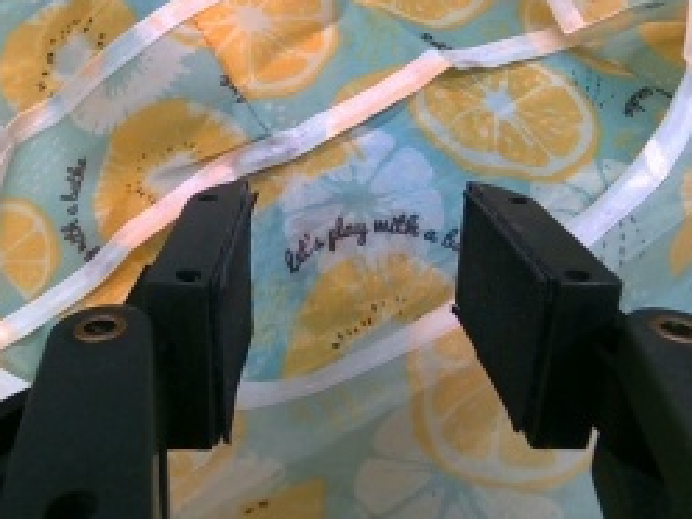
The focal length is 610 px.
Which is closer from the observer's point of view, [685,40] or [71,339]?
[71,339]

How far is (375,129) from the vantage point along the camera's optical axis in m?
0.16

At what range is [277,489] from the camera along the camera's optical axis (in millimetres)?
108

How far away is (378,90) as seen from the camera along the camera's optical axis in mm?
159

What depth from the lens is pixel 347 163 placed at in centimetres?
15.4

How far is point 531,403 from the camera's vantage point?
84 millimetres

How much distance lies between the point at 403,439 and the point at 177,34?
0.394ft

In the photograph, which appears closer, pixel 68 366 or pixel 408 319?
pixel 68 366

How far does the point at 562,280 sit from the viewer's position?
7.8 centimetres

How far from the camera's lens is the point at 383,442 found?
4.58 inches

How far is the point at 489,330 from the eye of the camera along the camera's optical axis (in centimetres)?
9.7

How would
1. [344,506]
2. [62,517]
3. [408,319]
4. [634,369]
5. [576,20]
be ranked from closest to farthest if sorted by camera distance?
[62,517] → [634,369] → [344,506] → [408,319] → [576,20]

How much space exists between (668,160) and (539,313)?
8.8 centimetres

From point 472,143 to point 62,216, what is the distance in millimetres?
114

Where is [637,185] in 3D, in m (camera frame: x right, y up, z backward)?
(0.067, 0.017, -0.142)

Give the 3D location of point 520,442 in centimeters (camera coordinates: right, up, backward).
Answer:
(3.5, -3.7, -12.7)

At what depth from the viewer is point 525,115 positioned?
16.2cm

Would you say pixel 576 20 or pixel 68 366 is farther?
pixel 576 20

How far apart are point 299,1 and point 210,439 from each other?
12.6 cm

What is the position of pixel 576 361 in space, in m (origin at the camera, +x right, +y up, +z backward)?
(0.030, -0.013, -0.081)

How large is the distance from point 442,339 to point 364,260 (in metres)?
0.03

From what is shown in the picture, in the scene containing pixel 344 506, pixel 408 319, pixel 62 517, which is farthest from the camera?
pixel 408 319

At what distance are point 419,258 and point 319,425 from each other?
0.165ft
